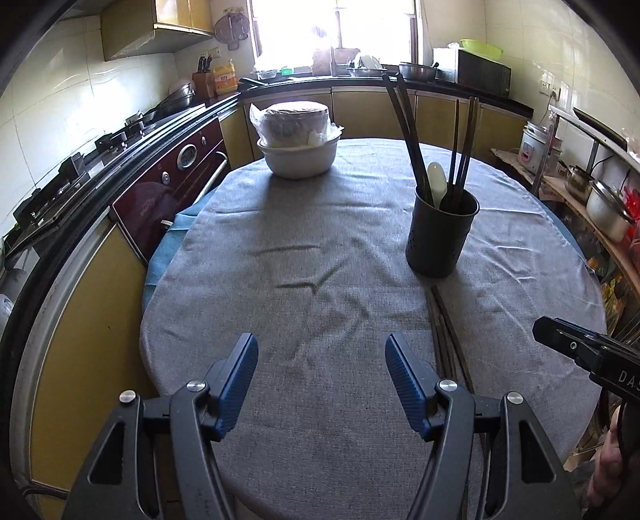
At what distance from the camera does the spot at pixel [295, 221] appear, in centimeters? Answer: approx. 40.1 centimeters
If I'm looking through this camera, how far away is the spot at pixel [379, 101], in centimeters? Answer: approx. 95.4 centimeters
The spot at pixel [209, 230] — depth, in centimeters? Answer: approx. 40.6 centimeters
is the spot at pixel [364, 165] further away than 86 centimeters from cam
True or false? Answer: false
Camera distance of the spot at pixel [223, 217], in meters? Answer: approx. 0.432 meters
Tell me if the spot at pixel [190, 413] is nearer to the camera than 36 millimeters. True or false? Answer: false
